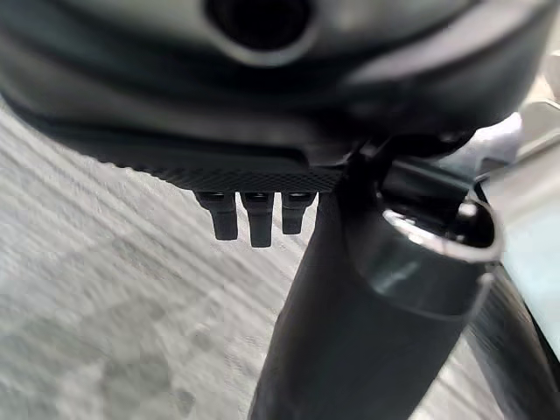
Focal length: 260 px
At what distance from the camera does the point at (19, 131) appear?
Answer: 0.155 meters
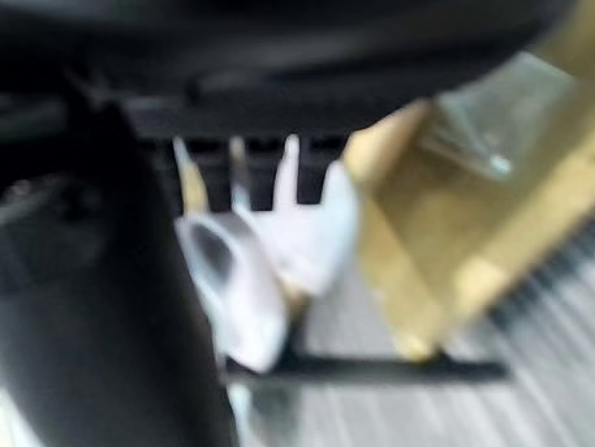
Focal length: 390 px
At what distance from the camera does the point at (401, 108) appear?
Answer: 0.068 meters
